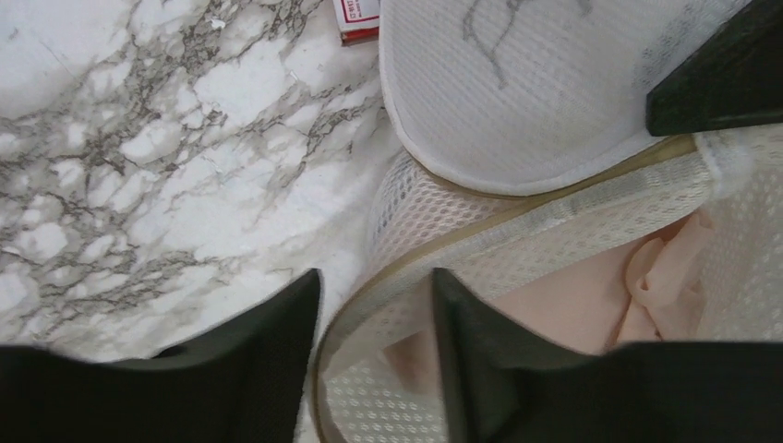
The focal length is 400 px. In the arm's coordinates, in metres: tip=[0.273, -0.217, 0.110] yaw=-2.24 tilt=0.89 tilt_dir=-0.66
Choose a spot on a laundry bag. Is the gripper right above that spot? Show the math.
Laundry bag: pixel (602, 225)
Going straight down, the gripper lands at: (376, 275)
Error right in the image ≈ 0.076 m
Error up in the image ≈ 0.018 m
Image right, in the arm's axes = (cos(yaw), sin(yaw)) = (cos(-2.24), sin(-2.24)) = (-0.620, -0.784)
Image up, in the arm's axes = (-sin(yaw), cos(yaw)) = (0.784, -0.620)
Move = error right * image right + error up * image up = 0.076 * (-0.620, -0.784) + 0.018 * (0.784, -0.620) = (-0.033, -0.071) m
New position = tip + move = (0.273, -0.217) + (-0.033, -0.071) = (0.240, -0.288) m
Length of the move = sqrt((-0.033)^2 + (-0.071)^2) = 0.078 m
Lined up (within 0.02 m)? 0.078 >= 0.02, so no
